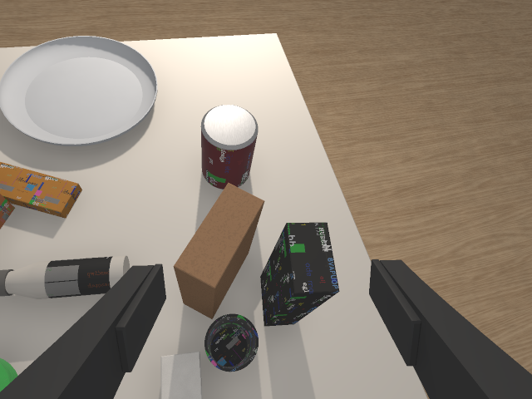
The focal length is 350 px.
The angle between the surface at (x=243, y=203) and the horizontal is 0°.
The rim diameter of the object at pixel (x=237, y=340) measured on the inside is 5.2 cm.
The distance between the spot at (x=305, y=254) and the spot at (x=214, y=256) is 8.2 cm.
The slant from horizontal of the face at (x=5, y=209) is 90°.
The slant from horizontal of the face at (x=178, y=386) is 0°.
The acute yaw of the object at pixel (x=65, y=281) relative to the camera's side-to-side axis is 7°.
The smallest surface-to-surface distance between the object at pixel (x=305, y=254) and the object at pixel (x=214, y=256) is 2.9 cm.
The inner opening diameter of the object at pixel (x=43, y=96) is 22.7 cm.
